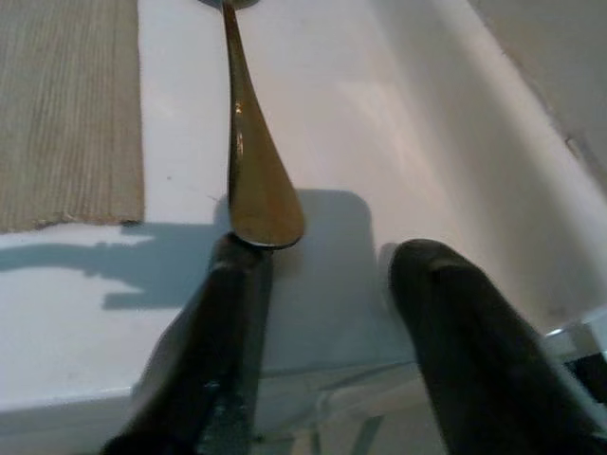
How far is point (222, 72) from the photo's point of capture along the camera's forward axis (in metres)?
0.137

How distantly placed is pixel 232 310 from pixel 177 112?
78 mm

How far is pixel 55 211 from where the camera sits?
9.8 centimetres

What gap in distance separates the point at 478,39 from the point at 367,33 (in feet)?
0.183

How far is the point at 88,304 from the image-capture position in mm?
90

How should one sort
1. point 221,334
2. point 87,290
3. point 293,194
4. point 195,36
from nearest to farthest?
point 221,334
point 87,290
point 293,194
point 195,36

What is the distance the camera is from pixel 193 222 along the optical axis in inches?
4.09

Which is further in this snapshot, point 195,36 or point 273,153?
point 195,36

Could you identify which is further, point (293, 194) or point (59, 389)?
point (293, 194)

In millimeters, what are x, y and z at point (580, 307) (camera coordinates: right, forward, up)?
(68, 92, -20)

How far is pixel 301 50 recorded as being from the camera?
0.154 meters

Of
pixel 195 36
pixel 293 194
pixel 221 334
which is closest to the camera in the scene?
pixel 221 334

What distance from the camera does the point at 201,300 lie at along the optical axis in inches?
3.05

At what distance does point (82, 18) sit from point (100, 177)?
73 millimetres

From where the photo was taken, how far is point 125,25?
14.2cm

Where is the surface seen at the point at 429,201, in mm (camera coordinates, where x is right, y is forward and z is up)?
(41, 122, 7)

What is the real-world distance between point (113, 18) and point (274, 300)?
0.122m

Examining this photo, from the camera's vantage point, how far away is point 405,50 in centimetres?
15.3

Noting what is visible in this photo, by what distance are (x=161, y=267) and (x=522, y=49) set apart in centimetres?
12.2

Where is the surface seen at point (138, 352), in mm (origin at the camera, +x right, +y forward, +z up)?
(-37, 87, -29)

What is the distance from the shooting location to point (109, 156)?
0.109m

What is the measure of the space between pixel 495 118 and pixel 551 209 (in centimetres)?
3.3
